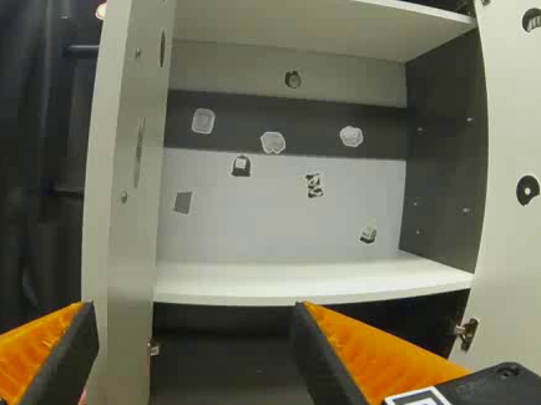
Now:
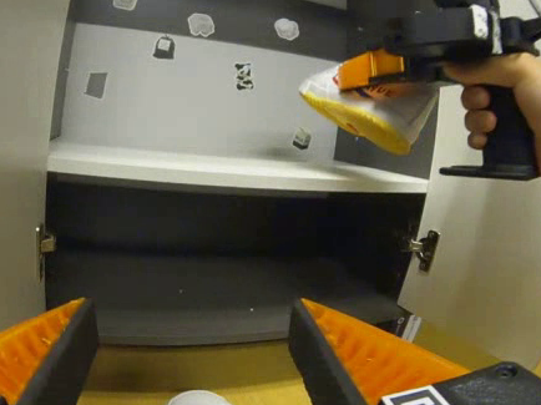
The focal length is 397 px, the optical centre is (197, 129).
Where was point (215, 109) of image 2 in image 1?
[288, 218]
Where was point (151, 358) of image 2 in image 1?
out of view
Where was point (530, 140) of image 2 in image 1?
moved
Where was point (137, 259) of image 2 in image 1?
[224, 349]
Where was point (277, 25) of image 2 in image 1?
[342, 134]
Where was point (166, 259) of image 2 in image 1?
[249, 348]
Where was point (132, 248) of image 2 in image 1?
[219, 338]
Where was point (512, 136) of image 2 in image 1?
moved
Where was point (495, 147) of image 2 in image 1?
moved
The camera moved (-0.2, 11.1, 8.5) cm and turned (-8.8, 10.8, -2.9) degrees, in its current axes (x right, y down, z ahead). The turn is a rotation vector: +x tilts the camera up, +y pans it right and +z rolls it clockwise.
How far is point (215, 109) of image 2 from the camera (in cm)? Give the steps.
Same point in image 1: (288, 218)
Lens distortion: too large to triangulate
Depth ≈ 64.6 cm
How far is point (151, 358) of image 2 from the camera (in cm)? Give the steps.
Same point in image 1: out of view, so can't triangulate
Depth ≈ 44.7 cm
